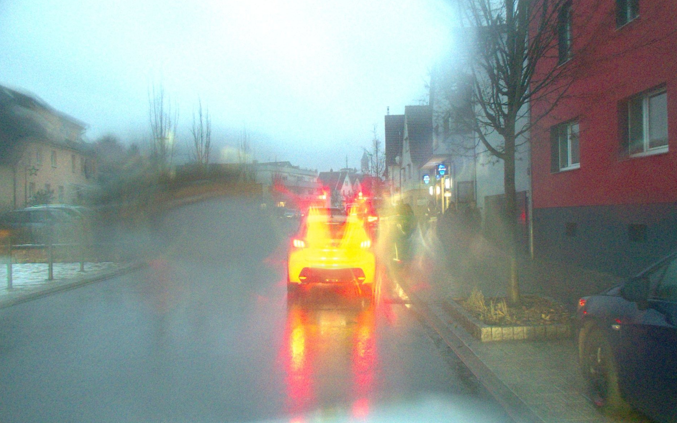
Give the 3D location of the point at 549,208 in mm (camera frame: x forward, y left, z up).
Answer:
(15769, -5744, 66)

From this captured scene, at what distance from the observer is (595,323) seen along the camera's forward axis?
4421 mm

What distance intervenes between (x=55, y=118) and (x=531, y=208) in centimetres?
4571

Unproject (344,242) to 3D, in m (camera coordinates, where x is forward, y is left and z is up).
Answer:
(10.55, -0.11, -0.54)

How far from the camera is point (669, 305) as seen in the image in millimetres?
3530

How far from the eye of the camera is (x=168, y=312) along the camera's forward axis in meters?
8.60

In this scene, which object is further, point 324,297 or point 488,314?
point 324,297

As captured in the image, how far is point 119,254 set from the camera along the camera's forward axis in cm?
1560

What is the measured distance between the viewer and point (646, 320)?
3.74 meters

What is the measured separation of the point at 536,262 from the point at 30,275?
1268 cm

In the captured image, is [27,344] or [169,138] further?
[169,138]

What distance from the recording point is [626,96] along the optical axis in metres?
11.7

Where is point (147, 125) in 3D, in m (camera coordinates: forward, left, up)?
(22.60, 7.41, 3.19)

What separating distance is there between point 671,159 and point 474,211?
8.81 meters

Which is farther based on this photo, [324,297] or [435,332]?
[324,297]

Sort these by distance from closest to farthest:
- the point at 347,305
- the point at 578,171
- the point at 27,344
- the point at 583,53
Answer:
the point at 27,344, the point at 583,53, the point at 347,305, the point at 578,171

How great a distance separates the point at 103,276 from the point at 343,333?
243 inches

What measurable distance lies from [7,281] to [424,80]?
378 inches

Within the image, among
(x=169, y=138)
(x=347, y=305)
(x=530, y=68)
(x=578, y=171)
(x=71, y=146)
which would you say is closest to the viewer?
(x=530, y=68)

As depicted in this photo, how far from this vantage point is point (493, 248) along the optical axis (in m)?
20.1

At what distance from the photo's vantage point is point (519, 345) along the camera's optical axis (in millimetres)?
6577

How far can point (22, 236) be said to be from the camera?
1645 cm

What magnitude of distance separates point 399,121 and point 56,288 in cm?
5576
